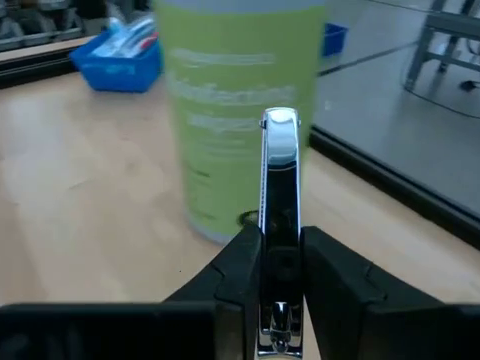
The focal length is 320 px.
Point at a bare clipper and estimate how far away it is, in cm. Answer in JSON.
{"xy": [279, 210], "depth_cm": 9.6}
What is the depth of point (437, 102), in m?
2.328
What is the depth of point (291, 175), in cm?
9.8
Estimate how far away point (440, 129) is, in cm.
204.1
